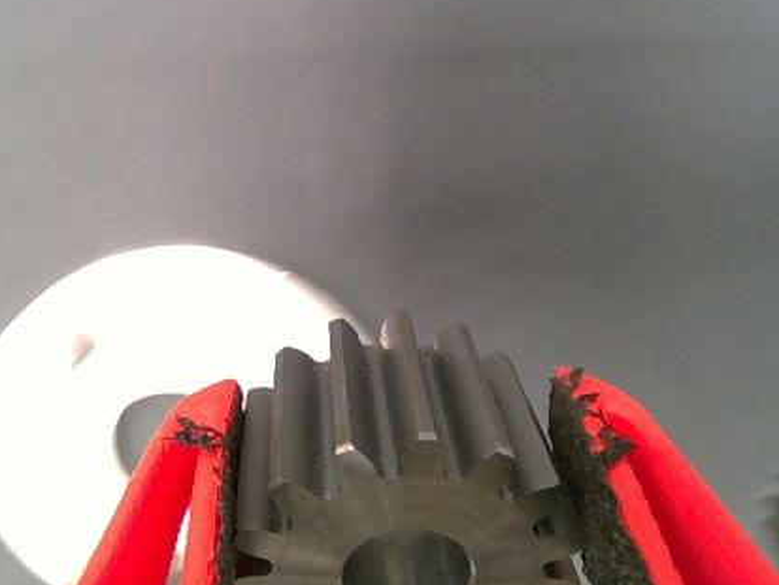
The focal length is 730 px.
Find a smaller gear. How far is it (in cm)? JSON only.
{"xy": [395, 518], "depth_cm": 7.9}
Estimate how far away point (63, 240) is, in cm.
21.8
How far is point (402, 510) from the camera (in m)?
0.079
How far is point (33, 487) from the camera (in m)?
0.236
